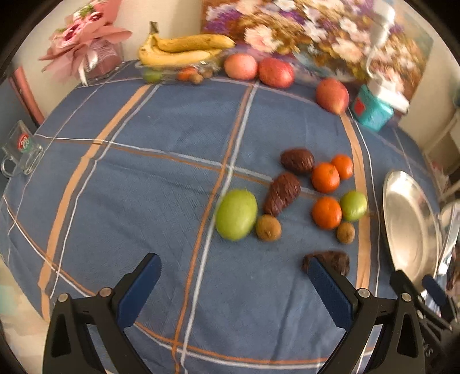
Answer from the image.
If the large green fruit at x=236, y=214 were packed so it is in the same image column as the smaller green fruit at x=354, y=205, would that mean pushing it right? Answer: yes
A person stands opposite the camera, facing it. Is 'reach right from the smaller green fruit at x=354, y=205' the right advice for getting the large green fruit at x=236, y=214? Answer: yes
